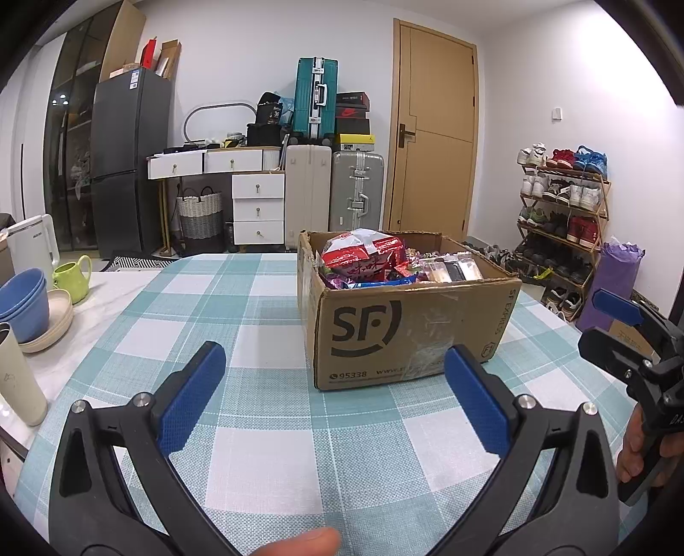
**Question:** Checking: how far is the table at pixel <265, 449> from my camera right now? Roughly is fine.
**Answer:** 0.2 metres

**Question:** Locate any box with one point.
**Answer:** <406, 325>

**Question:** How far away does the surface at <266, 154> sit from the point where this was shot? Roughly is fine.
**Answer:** 2.0 metres

